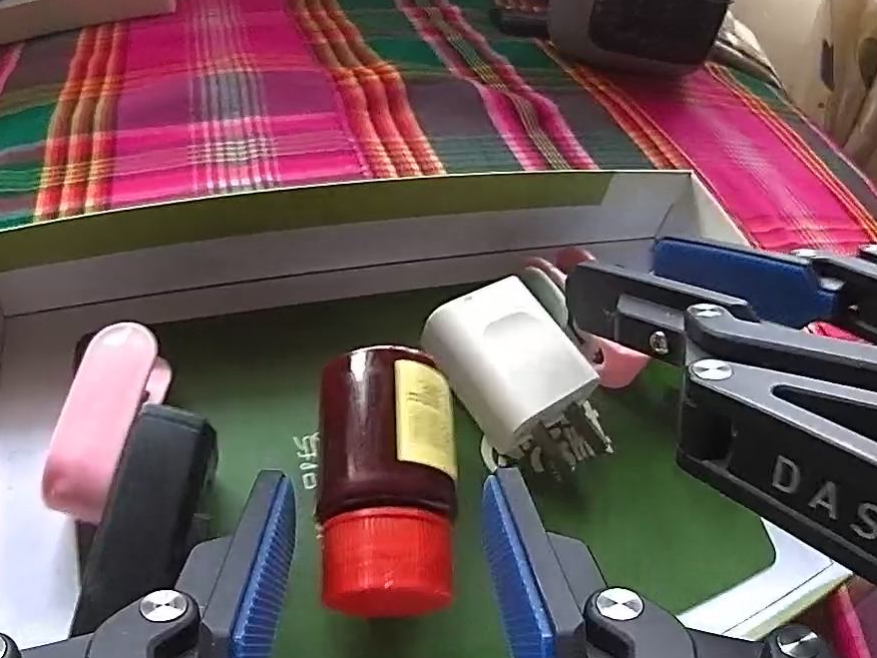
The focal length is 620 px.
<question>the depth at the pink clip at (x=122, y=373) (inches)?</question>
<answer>approximately 5.3 in</answer>
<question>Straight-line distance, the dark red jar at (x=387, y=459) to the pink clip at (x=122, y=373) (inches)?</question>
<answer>approximately 2.5 in</answer>
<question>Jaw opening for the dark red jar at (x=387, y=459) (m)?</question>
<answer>approximately 0.028 m</answer>
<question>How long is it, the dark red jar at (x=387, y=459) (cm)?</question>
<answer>approximately 5.8 cm</answer>
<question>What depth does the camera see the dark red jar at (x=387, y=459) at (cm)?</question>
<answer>approximately 12.1 cm</answer>
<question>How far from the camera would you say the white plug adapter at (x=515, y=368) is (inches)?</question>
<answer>approximately 6.1 in</answer>
